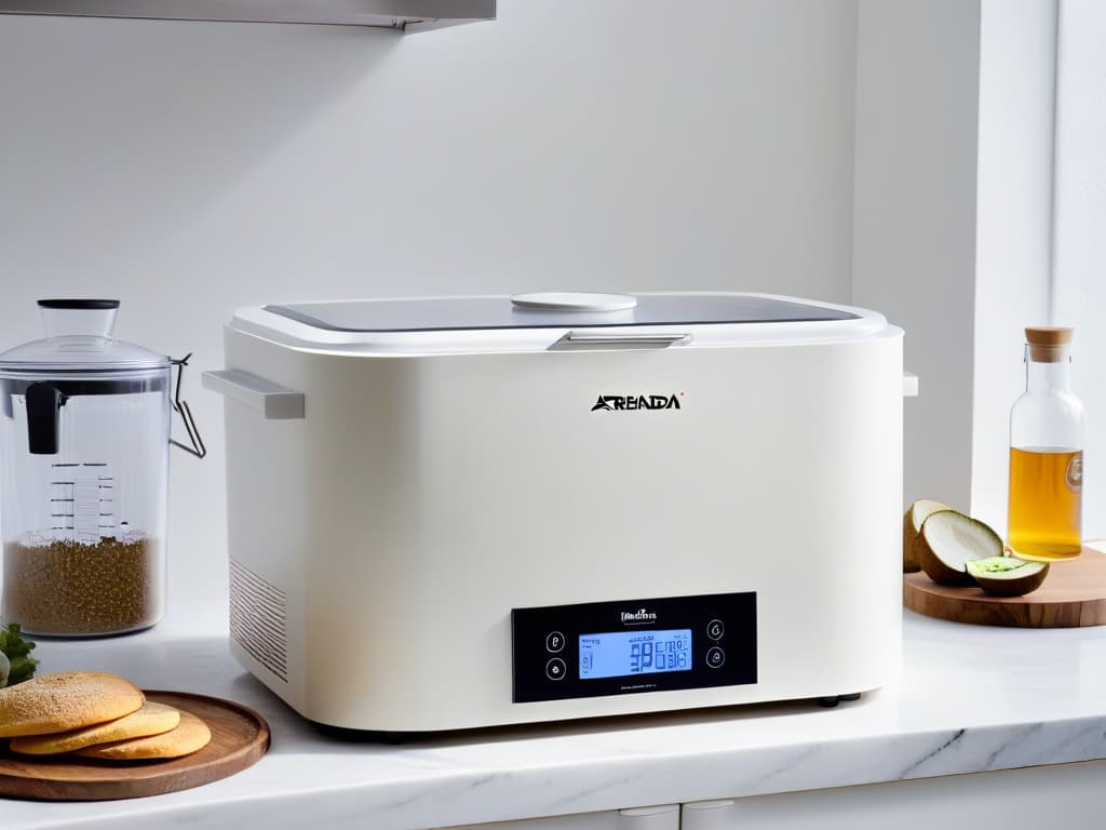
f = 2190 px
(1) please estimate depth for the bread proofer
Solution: 1.29 m
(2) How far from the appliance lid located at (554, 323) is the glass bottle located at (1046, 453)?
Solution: 0.50 m
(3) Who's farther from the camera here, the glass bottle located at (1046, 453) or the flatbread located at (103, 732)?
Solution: The glass bottle
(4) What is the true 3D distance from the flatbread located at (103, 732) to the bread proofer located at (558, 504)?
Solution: 0.29 m
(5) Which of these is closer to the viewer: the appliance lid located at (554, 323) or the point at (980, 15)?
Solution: The appliance lid located at (554, 323)
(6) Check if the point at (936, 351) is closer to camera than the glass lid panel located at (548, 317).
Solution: No
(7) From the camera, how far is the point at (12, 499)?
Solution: 1.52 m
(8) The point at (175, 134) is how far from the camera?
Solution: 1.60 m
